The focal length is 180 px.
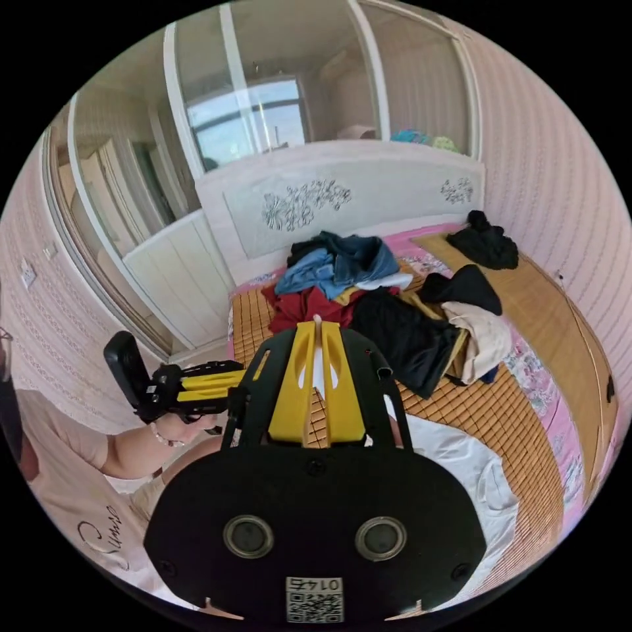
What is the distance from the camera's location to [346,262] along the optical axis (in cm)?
56.7
